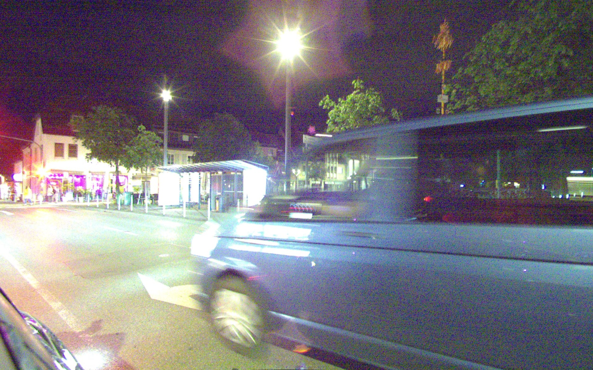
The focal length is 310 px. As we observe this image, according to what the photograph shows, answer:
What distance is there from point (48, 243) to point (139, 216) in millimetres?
8125

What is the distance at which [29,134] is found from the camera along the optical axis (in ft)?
146

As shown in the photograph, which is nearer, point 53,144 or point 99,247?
point 99,247

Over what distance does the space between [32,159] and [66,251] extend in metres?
43.8

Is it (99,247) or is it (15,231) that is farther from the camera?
(15,231)

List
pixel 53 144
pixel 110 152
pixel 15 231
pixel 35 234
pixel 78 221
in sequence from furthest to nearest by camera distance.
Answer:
pixel 53 144 > pixel 110 152 > pixel 78 221 > pixel 15 231 > pixel 35 234

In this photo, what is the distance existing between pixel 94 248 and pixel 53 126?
34.0 metres

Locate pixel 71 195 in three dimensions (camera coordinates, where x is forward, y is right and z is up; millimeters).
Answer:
(33729, -24171, -1291)

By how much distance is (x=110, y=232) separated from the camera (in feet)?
32.7

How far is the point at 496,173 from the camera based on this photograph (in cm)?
164

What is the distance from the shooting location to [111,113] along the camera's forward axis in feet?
84.8

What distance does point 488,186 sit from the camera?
1.65 metres

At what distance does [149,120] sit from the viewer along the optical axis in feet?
136

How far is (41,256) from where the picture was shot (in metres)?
6.57

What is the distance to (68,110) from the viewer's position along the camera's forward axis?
35.8 meters

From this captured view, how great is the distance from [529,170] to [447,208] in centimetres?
50

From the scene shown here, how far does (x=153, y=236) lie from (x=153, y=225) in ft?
10.9

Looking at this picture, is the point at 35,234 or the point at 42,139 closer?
the point at 35,234

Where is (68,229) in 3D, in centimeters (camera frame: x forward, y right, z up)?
(1098, -796, -157)

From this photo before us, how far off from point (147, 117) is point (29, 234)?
35.3 m

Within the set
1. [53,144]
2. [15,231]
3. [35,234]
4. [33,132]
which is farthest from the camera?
[33,132]

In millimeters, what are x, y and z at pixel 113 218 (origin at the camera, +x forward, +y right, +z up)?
(15520, -8987, -1678)

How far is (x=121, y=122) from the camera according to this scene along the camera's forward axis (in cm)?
2745
